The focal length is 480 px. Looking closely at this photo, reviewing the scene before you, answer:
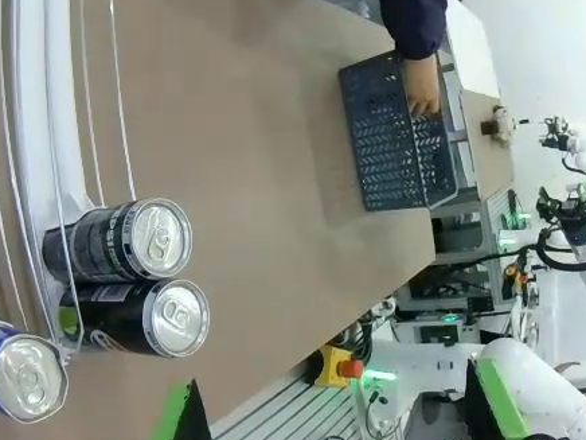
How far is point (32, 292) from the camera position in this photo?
0.376m

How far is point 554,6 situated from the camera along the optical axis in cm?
393.4

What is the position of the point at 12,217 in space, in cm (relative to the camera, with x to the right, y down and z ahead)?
(-24.0, -0.5, 36.9)

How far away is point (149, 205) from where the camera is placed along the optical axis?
324mm

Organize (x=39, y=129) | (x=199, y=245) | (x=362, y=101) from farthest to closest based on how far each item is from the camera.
1. (x=362, y=101)
2. (x=199, y=245)
3. (x=39, y=129)

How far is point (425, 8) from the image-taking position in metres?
0.664

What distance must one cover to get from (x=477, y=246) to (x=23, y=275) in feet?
9.723

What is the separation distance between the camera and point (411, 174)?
843 mm

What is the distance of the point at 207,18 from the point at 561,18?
15.028 ft

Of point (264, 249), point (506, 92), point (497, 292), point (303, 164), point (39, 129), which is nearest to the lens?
point (39, 129)

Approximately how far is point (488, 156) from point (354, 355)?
2.374 meters

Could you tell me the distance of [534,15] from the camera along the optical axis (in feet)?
13.326

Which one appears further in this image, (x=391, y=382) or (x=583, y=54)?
(x=583, y=54)

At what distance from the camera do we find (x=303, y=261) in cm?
72.5

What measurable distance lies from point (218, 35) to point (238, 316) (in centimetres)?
37.1

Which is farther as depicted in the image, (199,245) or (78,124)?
(199,245)

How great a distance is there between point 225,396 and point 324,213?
351 millimetres

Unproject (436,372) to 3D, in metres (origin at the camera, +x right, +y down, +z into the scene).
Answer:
(0.307, 0.326, 0.978)

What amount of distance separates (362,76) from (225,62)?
32.8 cm

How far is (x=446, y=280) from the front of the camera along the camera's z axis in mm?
3156

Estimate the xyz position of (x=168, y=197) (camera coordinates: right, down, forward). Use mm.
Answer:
(-138, -26, 525)

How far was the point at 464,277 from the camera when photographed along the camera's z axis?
3.065 m

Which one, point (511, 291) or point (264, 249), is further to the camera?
point (511, 291)
